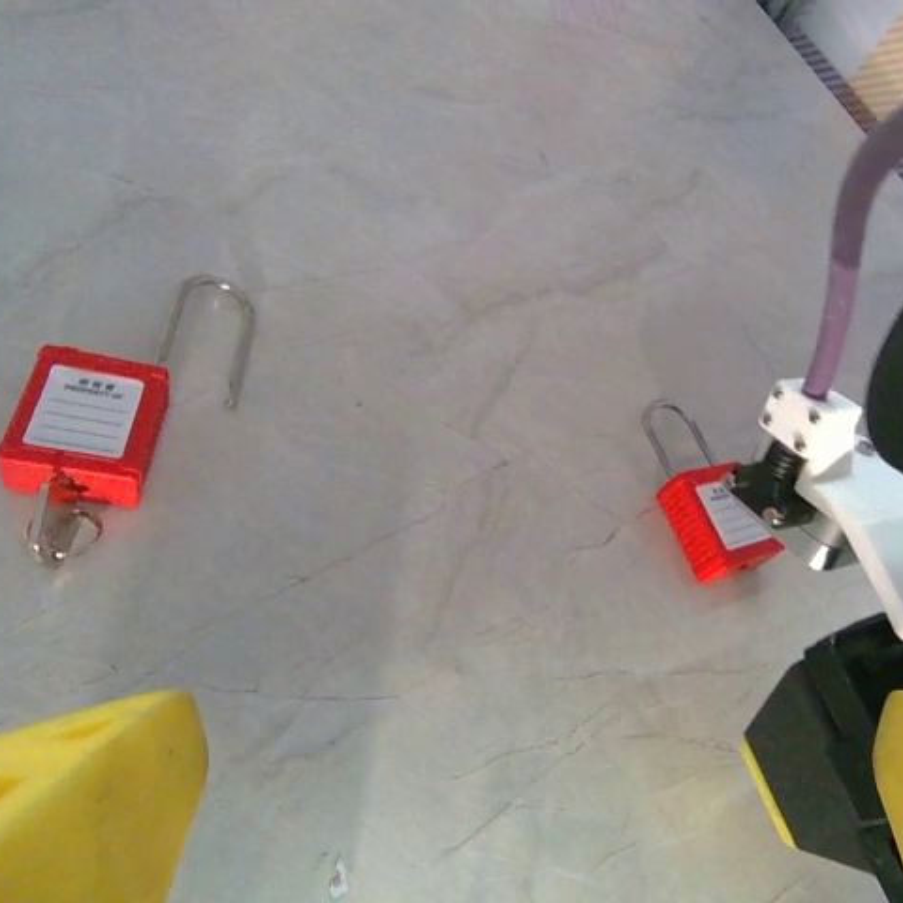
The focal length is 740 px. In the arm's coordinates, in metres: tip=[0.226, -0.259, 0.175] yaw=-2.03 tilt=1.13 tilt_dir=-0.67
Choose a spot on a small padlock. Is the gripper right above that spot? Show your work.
Small padlock: at (712, 527)
Going straight down, the gripper lands at: (319, 875)
Offset right in the image ~ 0.136 m
Offset up in the image ~ 0.131 m
Image right, in the arm's axes = (cos(yaw), sin(yaw)) = (cos(-2.03), sin(-2.03)) = (-0.443, -0.896)
Image up, in the arm's axes = (-sin(yaw), cos(yaw)) = (0.896, -0.443)
Move = offset right * image right + offset up * image up = 0.136 * (-0.443, -0.896) + 0.131 * (0.896, -0.443) = (0.057, -0.180) m
Goal = tip + move = (0.226, -0.259) + (0.057, -0.180) = (0.283, -0.439) m
Distance to move = sqrt(0.057**2 + (-0.180)**2) = 0.189 m
Lined up (within 0.02 m)? 0.189 >= 0.02, so no
